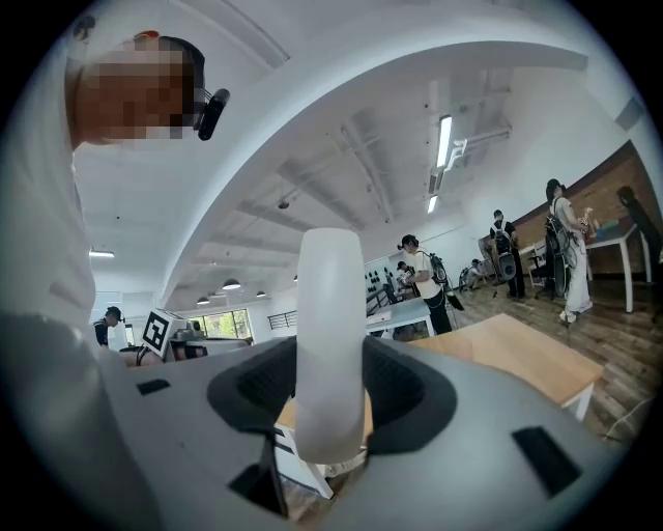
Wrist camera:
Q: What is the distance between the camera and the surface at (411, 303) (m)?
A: About 2.17 metres
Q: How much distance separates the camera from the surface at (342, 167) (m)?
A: About 2.93 metres
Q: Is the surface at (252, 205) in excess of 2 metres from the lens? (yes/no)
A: Yes
